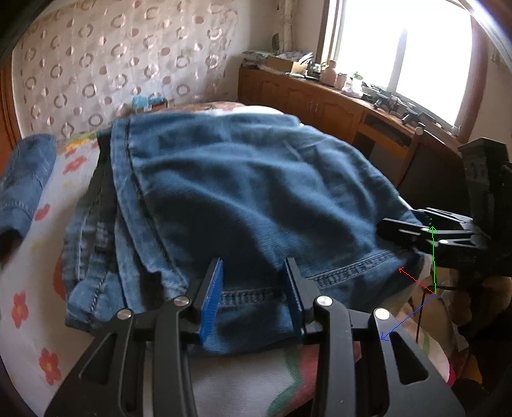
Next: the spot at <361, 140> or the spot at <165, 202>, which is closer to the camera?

the spot at <165, 202>

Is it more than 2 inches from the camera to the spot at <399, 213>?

yes

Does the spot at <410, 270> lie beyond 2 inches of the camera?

yes

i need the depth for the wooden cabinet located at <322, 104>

about 47.1 inches

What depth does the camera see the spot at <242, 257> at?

about 4.6 inches

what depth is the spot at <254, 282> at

about 4.4 inches

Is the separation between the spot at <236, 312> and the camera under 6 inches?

yes

